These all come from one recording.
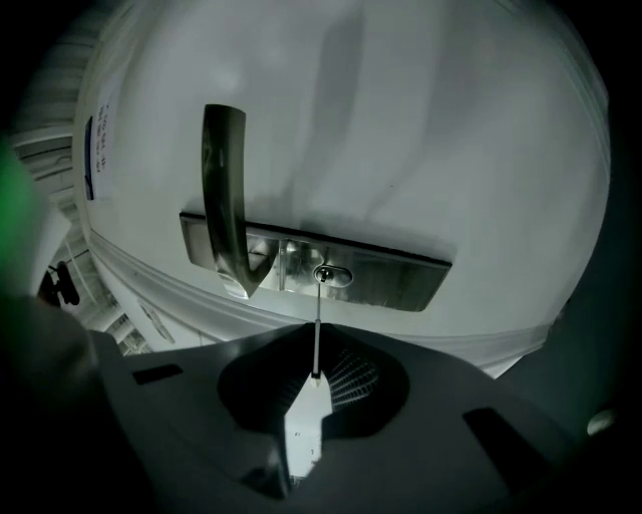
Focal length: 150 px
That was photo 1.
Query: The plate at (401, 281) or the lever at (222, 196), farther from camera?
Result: plate
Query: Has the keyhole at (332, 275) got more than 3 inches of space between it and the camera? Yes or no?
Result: Yes.
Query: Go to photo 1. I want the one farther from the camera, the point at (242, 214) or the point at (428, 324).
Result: point at (428, 324)
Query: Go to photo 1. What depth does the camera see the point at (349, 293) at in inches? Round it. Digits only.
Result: 6
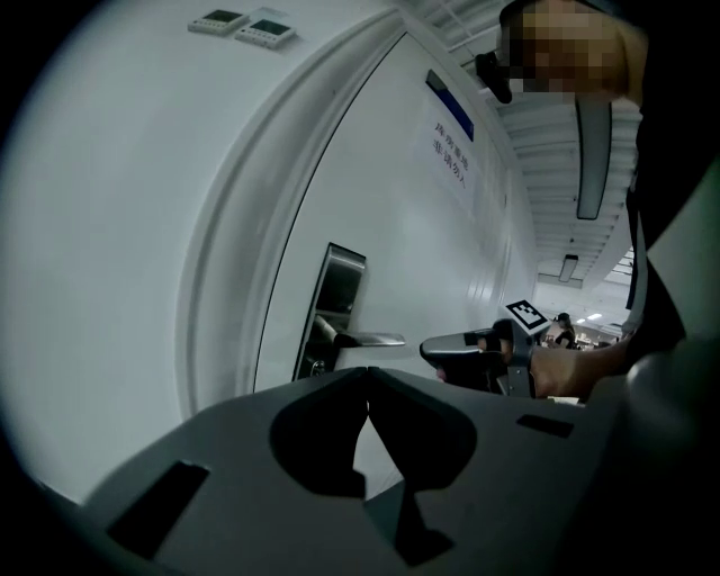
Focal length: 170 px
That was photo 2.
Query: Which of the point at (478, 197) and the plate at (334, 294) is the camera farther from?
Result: point at (478, 197)
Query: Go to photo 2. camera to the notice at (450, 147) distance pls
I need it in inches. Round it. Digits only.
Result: 15
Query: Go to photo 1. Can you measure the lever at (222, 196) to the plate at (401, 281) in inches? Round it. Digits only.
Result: 7
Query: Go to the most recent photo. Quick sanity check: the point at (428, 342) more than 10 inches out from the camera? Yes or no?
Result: No.
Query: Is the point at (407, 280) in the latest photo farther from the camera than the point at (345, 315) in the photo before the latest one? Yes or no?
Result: Yes.
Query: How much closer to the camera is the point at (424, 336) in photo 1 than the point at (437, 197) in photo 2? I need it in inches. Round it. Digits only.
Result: 7
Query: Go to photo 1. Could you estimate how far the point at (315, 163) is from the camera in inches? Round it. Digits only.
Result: 5
